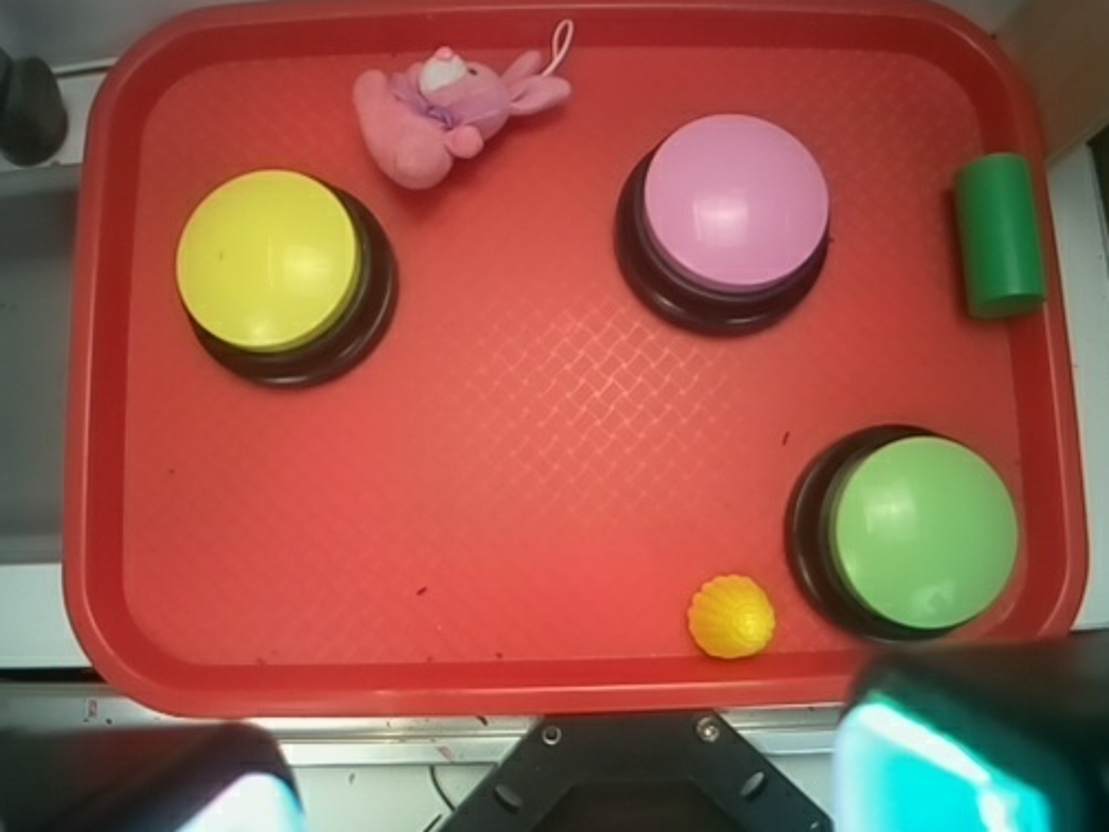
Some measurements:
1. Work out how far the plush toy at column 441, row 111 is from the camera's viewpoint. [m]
Approx. 0.283 meters.
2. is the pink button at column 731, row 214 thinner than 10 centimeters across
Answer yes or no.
Yes.
